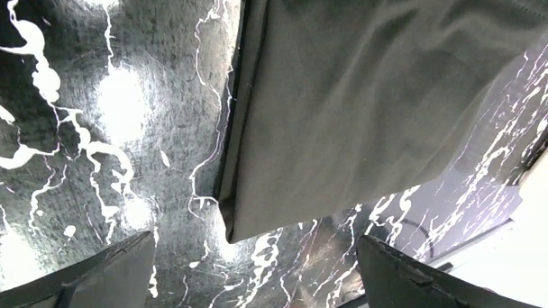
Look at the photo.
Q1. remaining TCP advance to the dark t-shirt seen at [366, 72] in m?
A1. 0.096 meters

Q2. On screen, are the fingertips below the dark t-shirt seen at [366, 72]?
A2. yes

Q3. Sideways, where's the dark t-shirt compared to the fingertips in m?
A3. right 0.060 meters

